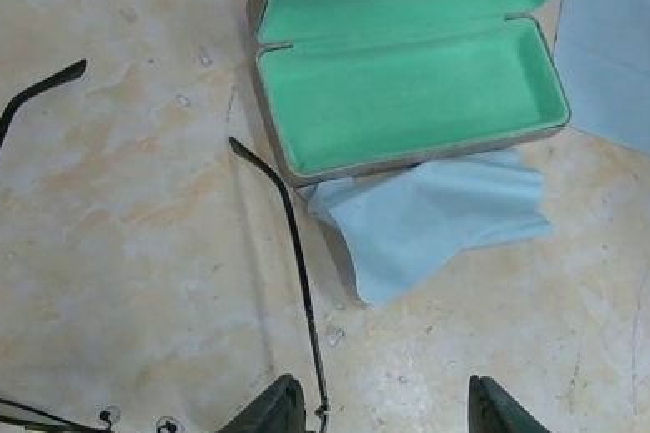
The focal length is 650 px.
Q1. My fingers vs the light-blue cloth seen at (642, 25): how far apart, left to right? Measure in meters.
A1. Looks like 0.156 m to the right.

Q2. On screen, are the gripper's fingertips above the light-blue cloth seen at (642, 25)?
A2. No.

